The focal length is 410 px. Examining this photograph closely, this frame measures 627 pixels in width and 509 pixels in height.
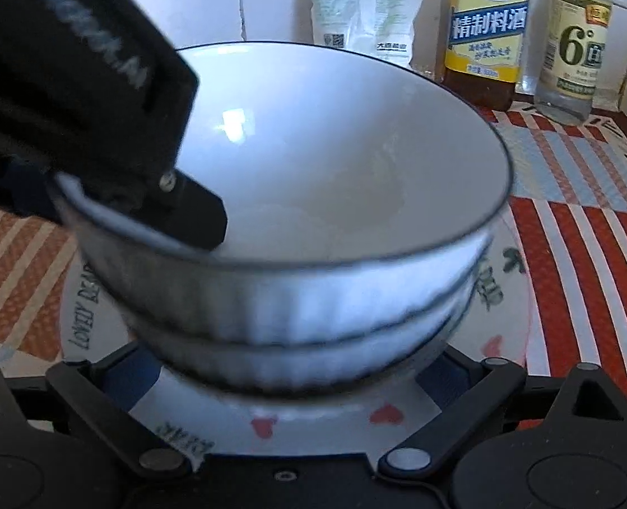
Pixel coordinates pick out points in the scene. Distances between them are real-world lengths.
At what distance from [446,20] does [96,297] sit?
1.293 feet

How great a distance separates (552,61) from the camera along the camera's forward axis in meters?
0.322

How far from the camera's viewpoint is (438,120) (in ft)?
0.384

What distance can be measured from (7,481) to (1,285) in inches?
9.60

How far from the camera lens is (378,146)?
0.133 meters

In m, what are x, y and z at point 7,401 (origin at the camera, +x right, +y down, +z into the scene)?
(-0.059, 0.029, 0.062)

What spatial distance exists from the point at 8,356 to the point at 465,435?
0.768 ft

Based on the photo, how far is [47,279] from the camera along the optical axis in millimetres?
226

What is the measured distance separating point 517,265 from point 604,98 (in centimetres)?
39.0

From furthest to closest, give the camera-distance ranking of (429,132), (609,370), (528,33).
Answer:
(528,33) > (609,370) > (429,132)

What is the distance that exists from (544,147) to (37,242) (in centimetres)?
41.4

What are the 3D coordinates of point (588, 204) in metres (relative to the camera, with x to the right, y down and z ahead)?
(0.210, -0.037, 0.268)

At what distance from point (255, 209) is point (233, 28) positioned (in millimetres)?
356

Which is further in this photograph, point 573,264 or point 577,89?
point 577,89

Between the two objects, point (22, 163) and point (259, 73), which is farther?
point (259, 73)

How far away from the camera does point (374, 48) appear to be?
35.3cm

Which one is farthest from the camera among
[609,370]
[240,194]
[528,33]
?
[528,33]

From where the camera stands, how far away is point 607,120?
369 mm

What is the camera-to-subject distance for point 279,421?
140 mm

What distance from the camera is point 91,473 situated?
49mm

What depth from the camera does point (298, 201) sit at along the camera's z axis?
0.466 feet

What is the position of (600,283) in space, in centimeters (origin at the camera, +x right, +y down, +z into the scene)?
(17.9, 1.8, 21.5)

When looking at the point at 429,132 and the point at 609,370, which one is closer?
the point at 429,132
